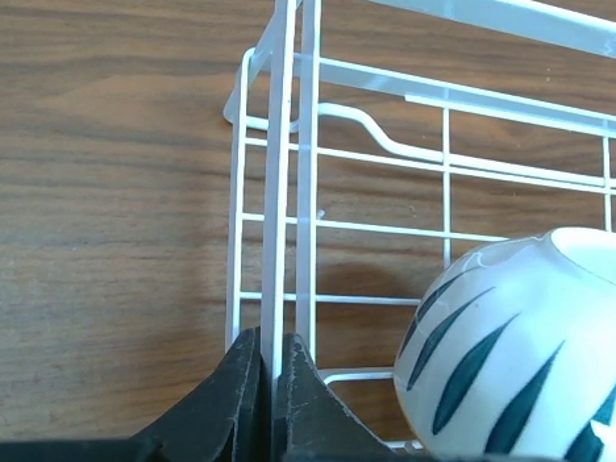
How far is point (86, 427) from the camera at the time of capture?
18.9 cm

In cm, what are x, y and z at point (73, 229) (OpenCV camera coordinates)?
(-9.2, 0.0, 19.8)

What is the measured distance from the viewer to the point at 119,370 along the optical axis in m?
0.20

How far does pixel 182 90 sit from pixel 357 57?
0.282 ft

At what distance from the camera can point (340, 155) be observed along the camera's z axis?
0.23 m

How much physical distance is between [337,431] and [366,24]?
0.22 m

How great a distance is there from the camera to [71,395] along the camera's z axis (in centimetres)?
19.0

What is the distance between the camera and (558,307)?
0.12 meters

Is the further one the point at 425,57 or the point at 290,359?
the point at 425,57

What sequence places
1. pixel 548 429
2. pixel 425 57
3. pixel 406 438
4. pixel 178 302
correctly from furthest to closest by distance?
pixel 425 57 → pixel 178 302 → pixel 548 429 → pixel 406 438

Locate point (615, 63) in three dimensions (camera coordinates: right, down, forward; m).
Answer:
(0.181, -0.098, 0.307)

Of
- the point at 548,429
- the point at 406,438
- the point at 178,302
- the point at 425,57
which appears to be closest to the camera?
the point at 406,438

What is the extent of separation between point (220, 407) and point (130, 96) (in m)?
0.16

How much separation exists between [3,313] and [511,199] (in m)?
0.24

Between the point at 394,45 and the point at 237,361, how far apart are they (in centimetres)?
19.8

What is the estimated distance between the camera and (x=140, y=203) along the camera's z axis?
20.8cm

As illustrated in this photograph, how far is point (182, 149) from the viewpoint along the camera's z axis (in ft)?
0.71

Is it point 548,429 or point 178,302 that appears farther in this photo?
point 178,302

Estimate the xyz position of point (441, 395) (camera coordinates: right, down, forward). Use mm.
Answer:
(35, 43, 131)

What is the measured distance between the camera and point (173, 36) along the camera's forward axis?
22.2 cm

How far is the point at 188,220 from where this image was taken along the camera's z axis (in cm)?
21.3

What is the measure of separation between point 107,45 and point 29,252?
9.0 cm

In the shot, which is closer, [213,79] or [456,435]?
[456,435]
